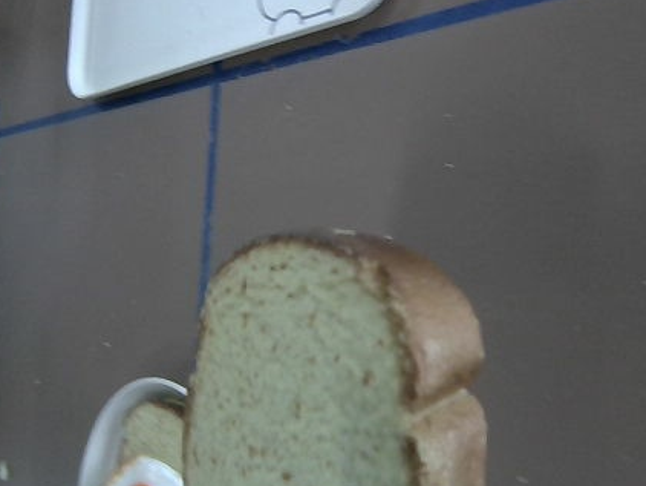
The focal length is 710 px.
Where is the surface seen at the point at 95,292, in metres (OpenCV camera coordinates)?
(-0.193, 0.041, 0.615)

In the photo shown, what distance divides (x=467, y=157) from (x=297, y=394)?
0.238 meters

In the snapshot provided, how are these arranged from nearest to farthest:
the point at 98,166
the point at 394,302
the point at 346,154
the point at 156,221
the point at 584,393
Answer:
the point at 394,302
the point at 584,393
the point at 346,154
the point at 156,221
the point at 98,166

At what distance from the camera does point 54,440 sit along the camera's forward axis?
643 mm

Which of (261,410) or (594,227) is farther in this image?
(594,227)

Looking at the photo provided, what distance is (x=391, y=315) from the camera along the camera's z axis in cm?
13.7

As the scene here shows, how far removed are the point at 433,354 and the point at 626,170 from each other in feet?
0.693

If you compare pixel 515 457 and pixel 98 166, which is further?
pixel 98 166

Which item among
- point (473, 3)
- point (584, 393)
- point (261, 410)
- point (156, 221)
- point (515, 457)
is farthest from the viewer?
point (156, 221)

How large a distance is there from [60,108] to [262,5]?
0.968ft

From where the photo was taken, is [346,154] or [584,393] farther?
[346,154]

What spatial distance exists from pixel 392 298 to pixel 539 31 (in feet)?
0.823

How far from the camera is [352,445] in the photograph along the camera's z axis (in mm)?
142

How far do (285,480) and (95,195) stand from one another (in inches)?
20.39

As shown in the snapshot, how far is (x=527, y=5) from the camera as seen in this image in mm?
346

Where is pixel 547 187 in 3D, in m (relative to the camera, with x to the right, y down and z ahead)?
(0.107, -0.026, 0.332)

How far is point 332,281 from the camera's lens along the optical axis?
0.149 meters

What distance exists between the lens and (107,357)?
592mm

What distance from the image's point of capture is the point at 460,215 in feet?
1.199

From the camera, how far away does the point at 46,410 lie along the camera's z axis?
0.657 m

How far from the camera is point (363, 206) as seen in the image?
0.412m

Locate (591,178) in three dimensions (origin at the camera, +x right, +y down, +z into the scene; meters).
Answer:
(0.123, -0.029, 0.317)

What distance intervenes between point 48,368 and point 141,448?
0.208m
